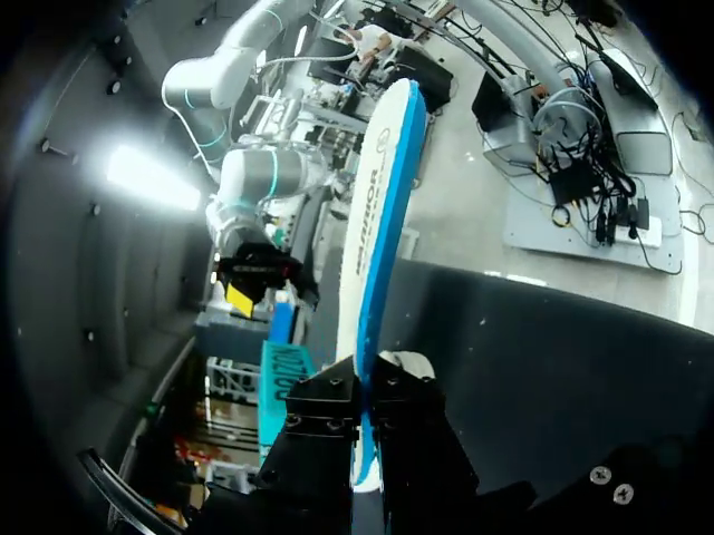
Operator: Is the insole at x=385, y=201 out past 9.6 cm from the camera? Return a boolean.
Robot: False
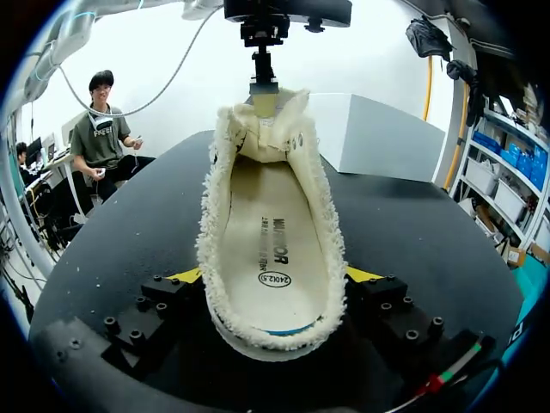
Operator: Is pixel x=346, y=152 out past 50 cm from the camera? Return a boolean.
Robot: False
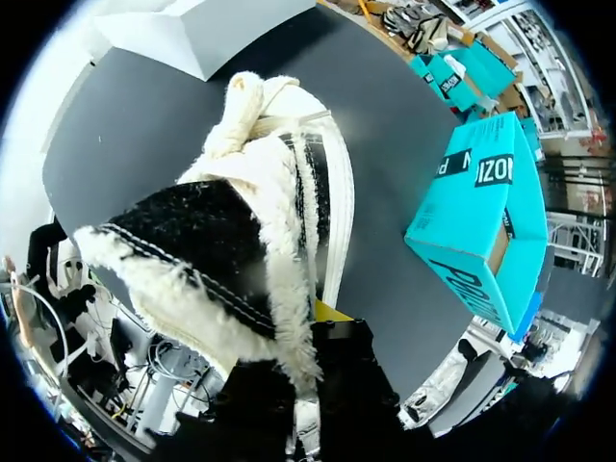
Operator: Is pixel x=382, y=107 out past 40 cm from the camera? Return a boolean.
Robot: False
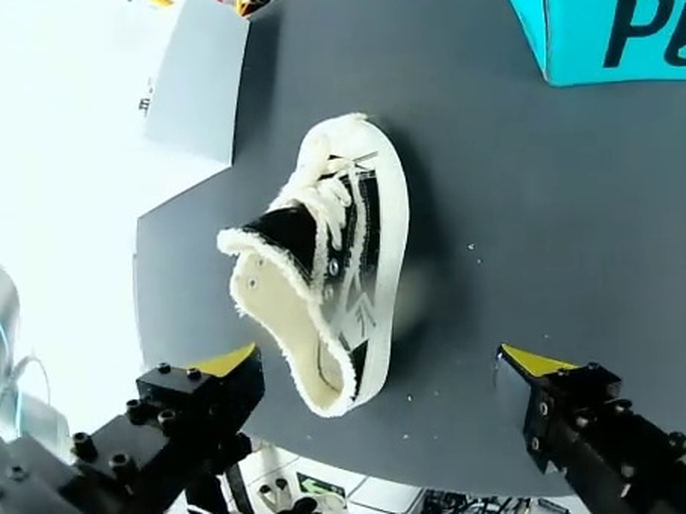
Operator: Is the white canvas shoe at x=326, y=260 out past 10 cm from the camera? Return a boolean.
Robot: True
